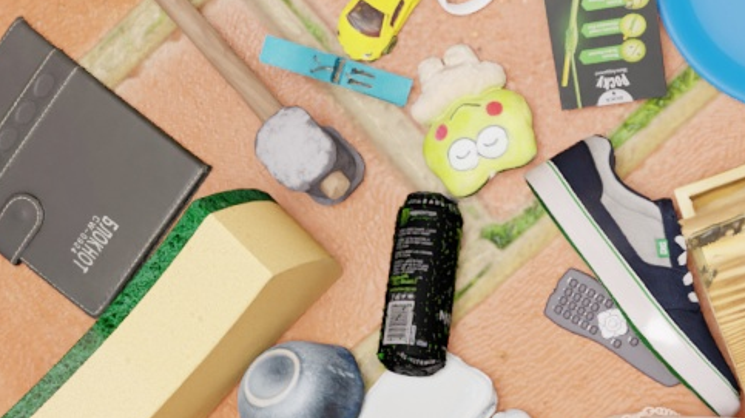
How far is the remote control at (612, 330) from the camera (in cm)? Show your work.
Edges: (545, 305), (680, 382)
Real size across the line of sight ≈ 11.9 cm
Apparent size = √((680 − 545)² + (382 − 305)²) = 155 px
Focal length ≈ 1420 px
Depth = focal length × real size ÷ apparent size = 1420 × 11.9 ÷ 155 = 109.0 cm
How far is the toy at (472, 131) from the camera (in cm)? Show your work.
Edges: (430, 57), (495, 176)
Real size across the line of sight ≈ 10.5 cm
Apparent size = √((495 − 430)² + (176 − 57)²) = 136 px
Depth = focal length × real size ÷ apparent size = 1420 × 10.5 ÷ 136 = 109.6 cm
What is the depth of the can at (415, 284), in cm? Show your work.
Edges: (433, 192), (409, 377)
Real size across the line of sight ≈ 14.2 cm
Apparent size = √((433 − 409)² + (377 − 192)²) = 187 px
Depth = focal length × real size ÷ apparent size = 1420 × 14.2 ÷ 187 = 107.8 cm
